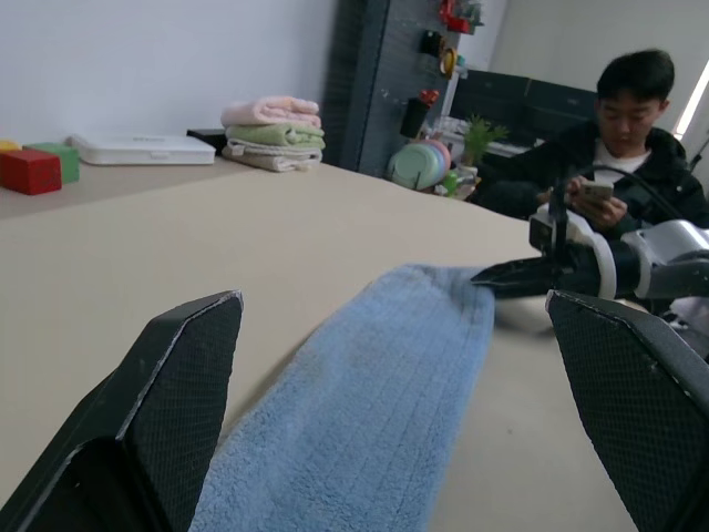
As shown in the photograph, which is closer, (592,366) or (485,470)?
(592,366)

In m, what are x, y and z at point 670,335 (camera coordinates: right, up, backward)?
(0.052, -0.011, -0.071)

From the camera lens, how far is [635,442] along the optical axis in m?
0.069

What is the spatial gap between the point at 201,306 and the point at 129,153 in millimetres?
637

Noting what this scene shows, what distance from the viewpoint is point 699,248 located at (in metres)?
0.350

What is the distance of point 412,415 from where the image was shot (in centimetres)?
24.4

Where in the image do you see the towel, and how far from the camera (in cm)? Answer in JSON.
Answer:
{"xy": [355, 421], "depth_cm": 22.8}

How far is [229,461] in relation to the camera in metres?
0.192

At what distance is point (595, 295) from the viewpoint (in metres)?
0.360

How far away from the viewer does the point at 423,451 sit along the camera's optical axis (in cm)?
22.1

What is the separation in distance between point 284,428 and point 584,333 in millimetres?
163

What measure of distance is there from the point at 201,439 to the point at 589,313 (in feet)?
0.246

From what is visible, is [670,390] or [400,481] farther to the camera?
[400,481]

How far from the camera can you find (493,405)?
0.913 feet

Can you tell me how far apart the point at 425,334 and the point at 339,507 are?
169mm

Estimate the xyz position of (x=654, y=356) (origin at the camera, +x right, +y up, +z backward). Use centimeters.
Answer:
(4.6, -1.4, -6.7)

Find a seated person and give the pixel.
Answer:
(622, 145)

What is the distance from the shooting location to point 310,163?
0.846 m

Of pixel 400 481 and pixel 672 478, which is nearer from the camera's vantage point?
pixel 672 478
